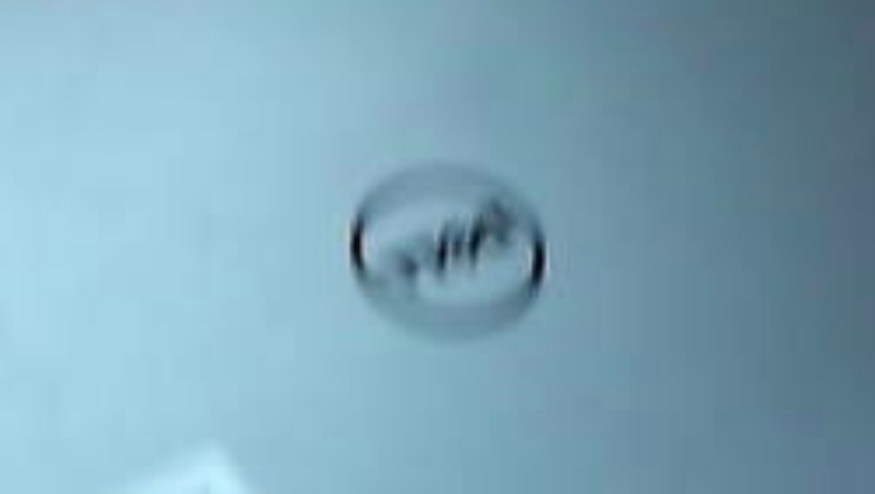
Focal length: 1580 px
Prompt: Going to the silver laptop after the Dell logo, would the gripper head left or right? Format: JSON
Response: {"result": "right"}

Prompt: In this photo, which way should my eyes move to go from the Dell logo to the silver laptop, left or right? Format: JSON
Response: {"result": "right"}

